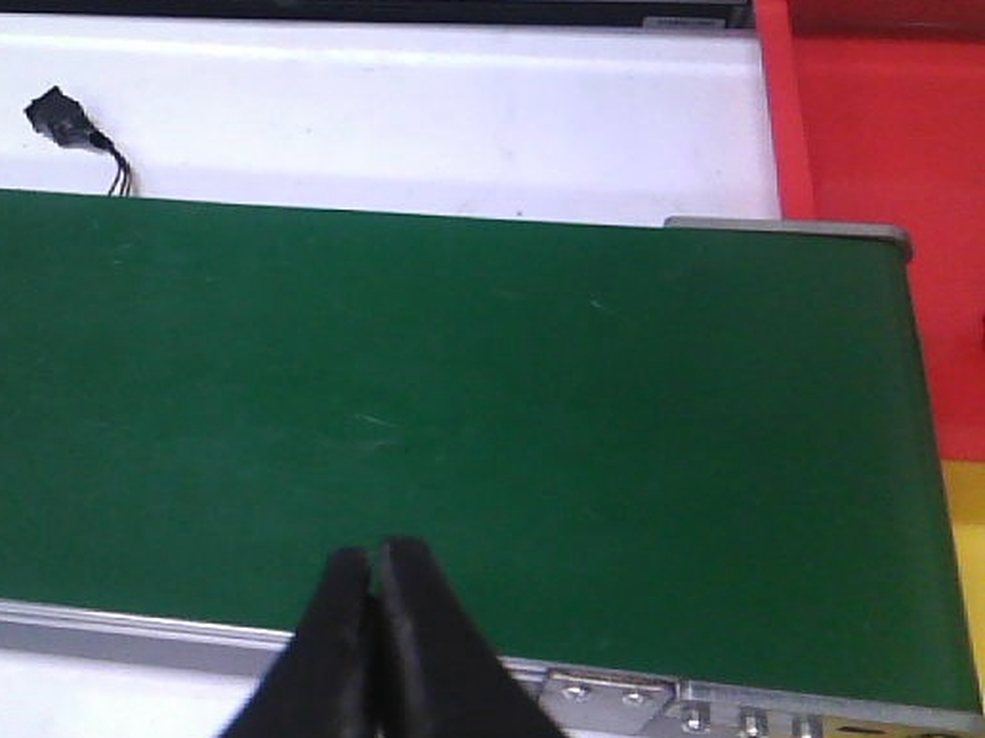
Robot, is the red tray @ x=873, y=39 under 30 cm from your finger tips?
No.
